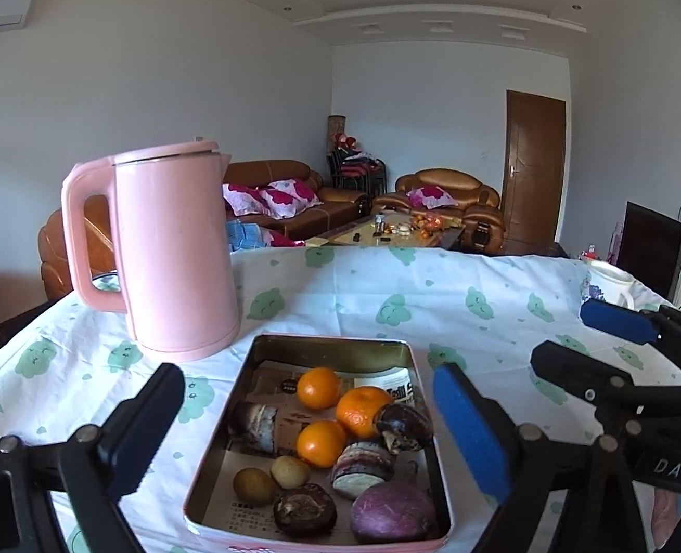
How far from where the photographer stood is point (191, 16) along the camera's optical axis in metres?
1.99

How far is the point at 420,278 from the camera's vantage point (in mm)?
480

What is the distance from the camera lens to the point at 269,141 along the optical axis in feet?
11.15

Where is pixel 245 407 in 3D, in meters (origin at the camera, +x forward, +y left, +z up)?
(0.213, 0.068, -0.097)

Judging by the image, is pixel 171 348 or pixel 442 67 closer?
pixel 171 348

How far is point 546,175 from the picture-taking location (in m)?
3.51

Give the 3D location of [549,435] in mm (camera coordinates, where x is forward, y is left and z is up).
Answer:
(225, -202, -147)

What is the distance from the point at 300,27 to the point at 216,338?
457.4 centimetres

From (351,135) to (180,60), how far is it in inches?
111.61

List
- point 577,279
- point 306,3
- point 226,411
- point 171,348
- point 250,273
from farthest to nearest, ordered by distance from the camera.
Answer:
point 306,3, point 577,279, point 250,273, point 171,348, point 226,411

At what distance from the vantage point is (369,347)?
0.30 metres

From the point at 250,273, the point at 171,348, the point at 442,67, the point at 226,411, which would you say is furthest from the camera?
the point at 442,67

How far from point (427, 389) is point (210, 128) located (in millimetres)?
3088

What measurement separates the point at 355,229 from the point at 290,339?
1.86 metres

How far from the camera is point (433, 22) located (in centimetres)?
291.6

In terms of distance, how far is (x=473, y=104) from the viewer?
360.2cm

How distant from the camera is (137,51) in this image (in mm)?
1691

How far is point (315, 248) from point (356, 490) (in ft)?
1.22

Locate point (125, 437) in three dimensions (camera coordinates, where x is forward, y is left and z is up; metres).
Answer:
(0.062, 0.056, -0.044)

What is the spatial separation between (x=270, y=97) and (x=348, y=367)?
147.61 inches

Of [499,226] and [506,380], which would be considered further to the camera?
[499,226]

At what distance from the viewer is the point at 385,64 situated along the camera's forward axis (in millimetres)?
3877

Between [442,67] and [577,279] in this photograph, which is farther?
[442,67]
